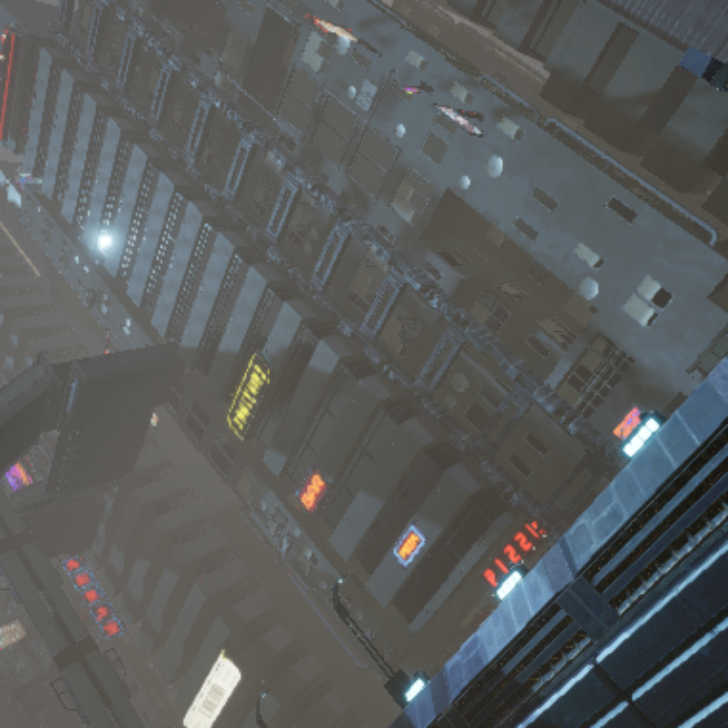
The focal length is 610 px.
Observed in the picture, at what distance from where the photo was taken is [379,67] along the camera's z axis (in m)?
28.7

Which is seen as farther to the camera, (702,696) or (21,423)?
(21,423)

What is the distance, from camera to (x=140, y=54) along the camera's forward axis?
1620 inches

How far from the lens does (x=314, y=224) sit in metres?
33.6

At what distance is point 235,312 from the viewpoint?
114 ft

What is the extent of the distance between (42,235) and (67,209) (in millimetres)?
8372

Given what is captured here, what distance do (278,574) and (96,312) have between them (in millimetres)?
23980

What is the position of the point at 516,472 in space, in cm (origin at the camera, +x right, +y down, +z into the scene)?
(720, 504, 2794)

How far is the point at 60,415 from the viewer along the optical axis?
39088 mm

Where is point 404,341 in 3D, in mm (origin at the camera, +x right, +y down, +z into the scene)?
(2192, -1209, 31167)

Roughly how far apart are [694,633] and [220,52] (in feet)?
121

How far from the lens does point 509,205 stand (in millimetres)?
25463

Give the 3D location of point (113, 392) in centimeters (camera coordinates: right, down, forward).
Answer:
(-1409, 154, 3822)

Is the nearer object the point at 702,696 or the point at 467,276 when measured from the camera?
the point at 702,696

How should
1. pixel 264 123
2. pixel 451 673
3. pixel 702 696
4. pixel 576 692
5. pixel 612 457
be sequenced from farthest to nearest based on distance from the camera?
1. pixel 264 123
2. pixel 612 457
3. pixel 451 673
4. pixel 576 692
5. pixel 702 696

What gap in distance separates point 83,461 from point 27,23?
3001 cm

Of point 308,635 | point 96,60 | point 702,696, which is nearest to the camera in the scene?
point 702,696

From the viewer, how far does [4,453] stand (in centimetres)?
3528

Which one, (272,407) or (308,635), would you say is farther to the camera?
(308,635)

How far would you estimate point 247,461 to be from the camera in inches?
1549

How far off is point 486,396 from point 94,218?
2937 centimetres

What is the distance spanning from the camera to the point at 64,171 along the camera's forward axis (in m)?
45.0

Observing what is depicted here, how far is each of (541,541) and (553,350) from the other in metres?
8.65
